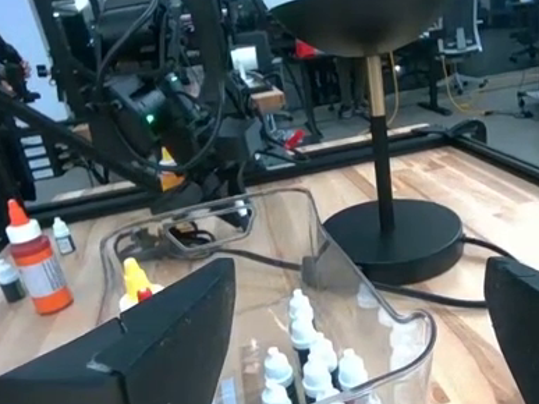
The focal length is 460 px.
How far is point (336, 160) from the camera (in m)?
0.780
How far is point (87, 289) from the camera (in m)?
0.503
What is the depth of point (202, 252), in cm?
52.0
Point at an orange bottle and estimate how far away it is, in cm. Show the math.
Pixel: (31, 250)
Edges: (10, 199), (57, 311)
Span in pixels = √((57 − 10)² + (311 − 199)²) = 121 px
Real span ≈ 12.1 cm
Depth = focal length × real span / span in pixels = 460 × 12.1 / 121 = 46.0 cm
